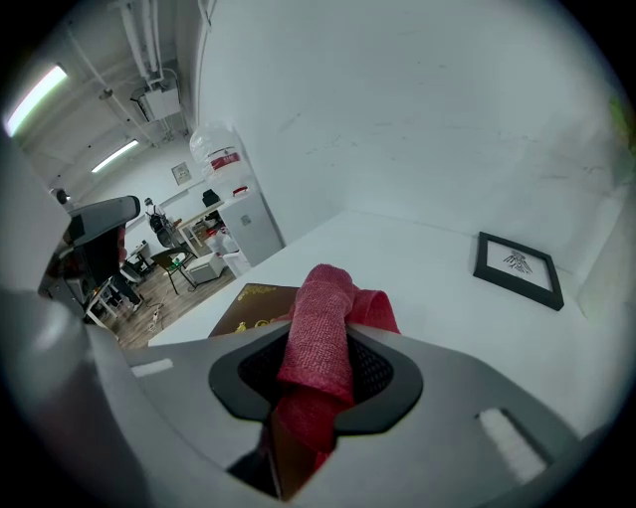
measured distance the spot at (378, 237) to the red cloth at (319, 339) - 25.3cm
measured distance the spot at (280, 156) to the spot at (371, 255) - 53.3cm
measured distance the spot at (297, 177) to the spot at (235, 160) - 55.8cm
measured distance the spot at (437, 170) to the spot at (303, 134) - 37.3cm
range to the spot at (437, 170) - 19.5cm
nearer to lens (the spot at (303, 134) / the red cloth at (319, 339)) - the red cloth at (319, 339)
